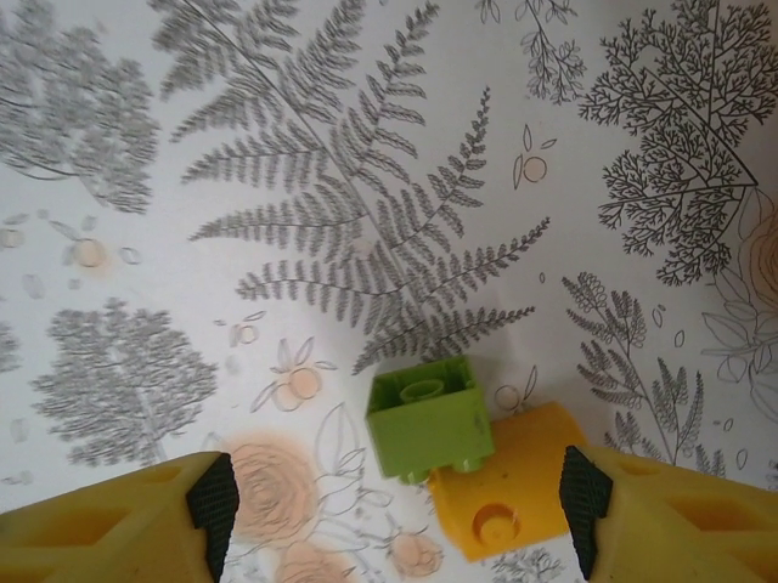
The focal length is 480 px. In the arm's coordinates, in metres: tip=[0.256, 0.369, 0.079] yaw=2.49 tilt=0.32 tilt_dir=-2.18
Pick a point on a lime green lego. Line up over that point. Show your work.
Lime green lego: pixel (428, 420)
Spot straight below the gripper: (398, 412)
Error right in the image: about 0.007 m
Error up in the image: about -0.002 m
Image right, in the arm's axes = (cos(yaw), sin(yaw)) = (cos(2.49), sin(2.49)) = (-0.795, 0.606)
Image up, in the arm's axes = (-sin(yaw), cos(yaw)) = (-0.606, -0.795)
Move = error right * image right + error up * image up = 0.007 * (-0.795, 0.606) + (-0.002) * (-0.606, -0.795) = (-0.004, 0.006) m
Goal = tip + move = (0.256, 0.369) + (-0.004, 0.006) = (0.252, 0.375) m
Distance to move = sqrt((-0.004)^2 + 0.006^2) = 0.007 m
Lined up to begin with (within 0.02 m)? 0.007 < 0.02, so yes
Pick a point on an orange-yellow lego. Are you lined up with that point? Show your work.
Orange-yellow lego: pixel (511, 499)
Spot straight below the gripper: (398, 412)
Error right in the image: about 0.031 m
Error up in the image: about -0.027 m
Image right, in the arm's axes = (cos(yaw), sin(yaw)) = (cos(2.49), sin(2.49)) = (-0.795, 0.606)
Image up, in the arm's axes = (-sin(yaw), cos(yaw)) = (-0.606, -0.795)
Move = error right * image right + error up * image up = 0.031 * (-0.795, 0.606) + (-0.027) * (-0.606, -0.795) = (-0.008, 0.040) m
Goal = tip + move = (0.256, 0.369) + (-0.008, 0.040) = (0.248, 0.409) m
Distance to move = sqrt((-0.008)^2 + 0.040^2) = 0.041 m
Lined up (within 0.02 m)? 0.041 >= 0.02, so no
